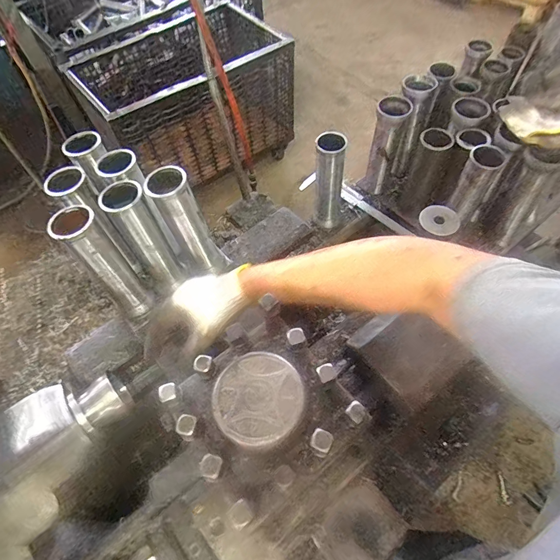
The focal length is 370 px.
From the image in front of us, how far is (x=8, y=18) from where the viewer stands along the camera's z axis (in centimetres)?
149.3

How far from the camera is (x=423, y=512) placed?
46.26 inches

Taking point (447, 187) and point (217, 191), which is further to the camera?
point (217, 191)

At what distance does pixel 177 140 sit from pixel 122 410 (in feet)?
4.470

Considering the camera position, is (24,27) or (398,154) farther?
(24,27)

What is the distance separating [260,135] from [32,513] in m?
1.709

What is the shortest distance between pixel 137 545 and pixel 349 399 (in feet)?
1.171

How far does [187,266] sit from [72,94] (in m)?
1.633

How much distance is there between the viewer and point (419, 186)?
26.47 inches

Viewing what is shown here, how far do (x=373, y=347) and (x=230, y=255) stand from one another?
31.9cm

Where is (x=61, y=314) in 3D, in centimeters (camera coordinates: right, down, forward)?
(-66.8, 10.6, 113.3)

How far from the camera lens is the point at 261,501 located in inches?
12.88

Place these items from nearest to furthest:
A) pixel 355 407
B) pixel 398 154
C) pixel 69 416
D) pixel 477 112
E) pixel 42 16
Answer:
pixel 355 407 < pixel 69 416 < pixel 477 112 < pixel 398 154 < pixel 42 16

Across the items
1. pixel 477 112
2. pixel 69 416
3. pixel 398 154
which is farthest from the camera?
pixel 398 154

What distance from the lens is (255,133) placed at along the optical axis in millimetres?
1781

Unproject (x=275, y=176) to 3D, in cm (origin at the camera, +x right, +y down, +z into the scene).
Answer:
(-2.4, -57.1, 204.5)

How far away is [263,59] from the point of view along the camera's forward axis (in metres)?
1.490

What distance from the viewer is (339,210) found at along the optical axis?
752 millimetres

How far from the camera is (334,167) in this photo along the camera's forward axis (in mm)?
619

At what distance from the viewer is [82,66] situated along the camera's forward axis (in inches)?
63.22

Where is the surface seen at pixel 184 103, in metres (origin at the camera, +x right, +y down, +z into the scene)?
(-0.372, -0.687, 1.440)

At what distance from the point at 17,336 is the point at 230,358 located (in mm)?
1052

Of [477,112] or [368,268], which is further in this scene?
[477,112]
